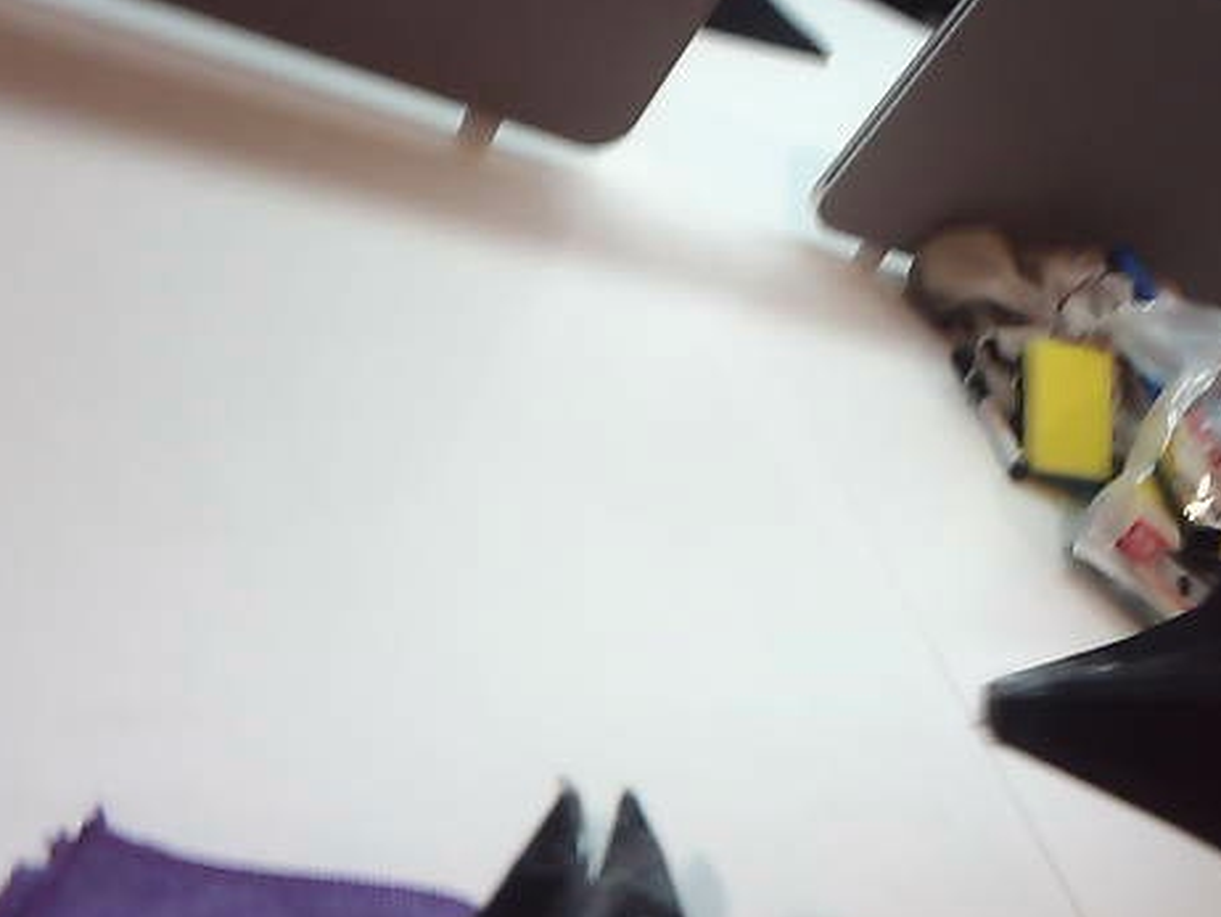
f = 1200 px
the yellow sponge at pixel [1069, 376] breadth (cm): 7.4
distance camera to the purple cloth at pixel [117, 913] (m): 0.348
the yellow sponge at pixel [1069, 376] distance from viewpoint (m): 0.955
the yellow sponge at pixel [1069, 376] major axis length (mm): 108
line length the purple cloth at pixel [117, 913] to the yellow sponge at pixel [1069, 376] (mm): 773
